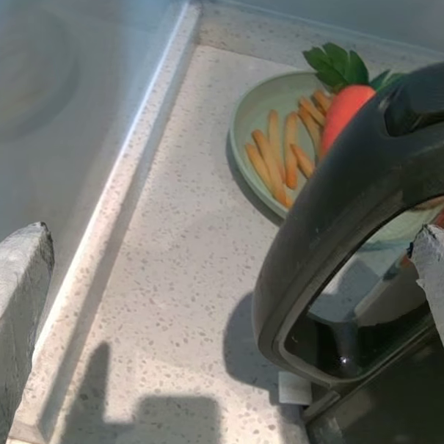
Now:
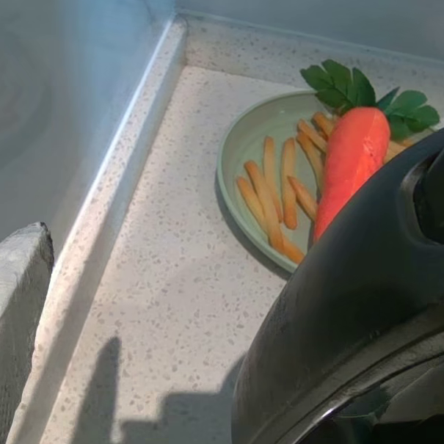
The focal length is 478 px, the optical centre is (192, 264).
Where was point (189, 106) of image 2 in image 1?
[202, 81]
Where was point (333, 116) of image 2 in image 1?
[331, 94]
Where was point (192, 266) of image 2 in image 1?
[207, 217]
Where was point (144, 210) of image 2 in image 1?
[164, 169]
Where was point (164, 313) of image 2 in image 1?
[183, 254]
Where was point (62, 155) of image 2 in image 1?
[108, 110]
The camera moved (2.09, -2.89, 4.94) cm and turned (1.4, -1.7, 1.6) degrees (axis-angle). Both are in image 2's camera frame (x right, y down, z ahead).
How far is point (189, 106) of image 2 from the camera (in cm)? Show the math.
In image 1: (202, 81)
Lens distortion: small
Without the rotation = (202, 81) rotated by (-1.4, 1.7, -1.6) degrees = (211, 94)
Disparity in x = 211 - 189 = 22 px
Pixels from centre = 211 - 192 = 19 px
Depth = (focal length * move right - pixels from centre * move ahead) / disparity = (478 * 2.09 - 19 * 4.94) / 22 = (999.02 - 93.86) / 22 = 905.16 / 22 = 41.1 cm
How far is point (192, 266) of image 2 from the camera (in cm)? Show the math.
In image 1: (207, 217)
Lens distortion: small
Without the rotation = (207, 217) rotated by (-1.4, 1.7, -1.6) degrees = (220, 228)
Disparity in y = 228 - 266 = -38 px
Pixels from centre = 228 - 264 = -36 px
Depth = (focal length * move down - pixels from centre * move ahead) / disparity = (478 * (-2.89) - (-36) * 4.94) / (-38) = (-1381.42 - (-177.84)) / (-38) = -1203.58 / (-38) = 31.7 cm
